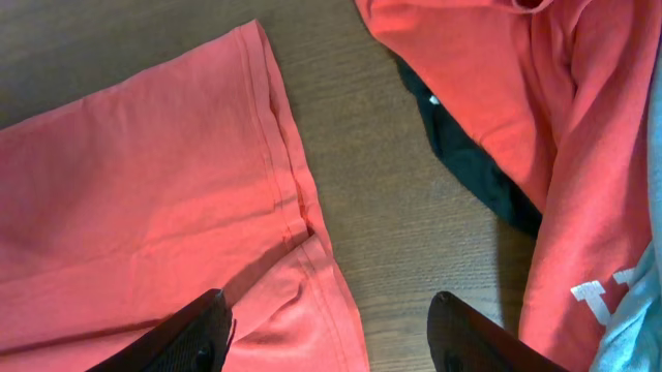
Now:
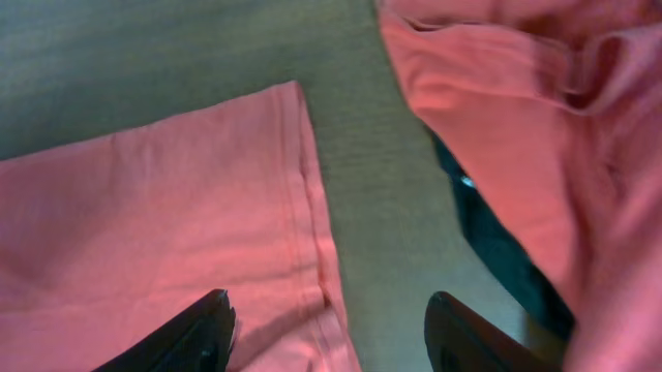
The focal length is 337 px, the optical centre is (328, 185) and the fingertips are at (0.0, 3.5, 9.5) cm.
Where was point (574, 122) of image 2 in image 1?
[531, 24]
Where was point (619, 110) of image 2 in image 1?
[569, 2]
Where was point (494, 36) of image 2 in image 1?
out of view
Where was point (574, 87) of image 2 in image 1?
out of view
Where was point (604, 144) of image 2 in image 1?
[559, 40]
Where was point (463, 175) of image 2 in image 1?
[428, 93]
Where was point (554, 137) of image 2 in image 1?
[513, 43]
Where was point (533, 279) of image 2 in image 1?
[500, 183]
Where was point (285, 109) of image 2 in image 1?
[249, 51]
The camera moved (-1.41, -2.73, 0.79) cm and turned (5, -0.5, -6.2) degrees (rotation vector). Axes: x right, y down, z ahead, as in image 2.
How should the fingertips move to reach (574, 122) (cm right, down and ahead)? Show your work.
Same point in image 1: (531, 24)
Lens distortion: small
Corrected for the turn = (531, 24) rotated by (-5, 0.5, 6.2) degrees = (542, 80)
Shift in y = 80 − 122 = -42 px
Pixels from centre = 80 − 185 = -105 px
Depth = (focal length × move down − pixels from centre × move ahead) ÷ shift = (337 × (-2.73) − (-105) × 0.79) ÷ (-42) = (-920.01 − (-82.95)) ÷ (-42) = -837.06 ÷ (-42) = 19.9 cm
Right of the camera ≈ 14.8 cm
Down from the camera ≈ -3.8 cm
Offset = (right, down, depth) − fingertips = (14.8, -3.8, 19.9) − (0.0, 3.5, 9.5) = (14.8, -7.3, 10.4) cm
Would closing now pinch that exact spot? no
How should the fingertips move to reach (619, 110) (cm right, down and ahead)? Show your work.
Same point in image 1: (569, 2)
Lens distortion: small
Corrected for the turn = (569, 2) rotated by (-5, 0.5, 6.2) degrees = (580, 63)
Shift in y = 63 − 110 = -47 px
Pixels from centre = 63 − 185 = -122 px
Depth = (focal length × move down − pixels from centre × move ahead) ÷ shift = (337 × (-2.73) − (-122) × 0.79) ÷ (-47) = (-920.01 − (-96.38)) ÷ (-47) = -823.63 ÷ (-47) = 17.5 cm
Right of the camera ≈ 15.3 cm
Down from the camera ≈ -4.0 cm
Offset = (right, down, depth) − fingertips = (15.3, -4.0, 17.5) − (0.0, 3.5, 9.5) = (15.3, -7.5, 8.0) cm
Would closing now pinch that exact spot? no
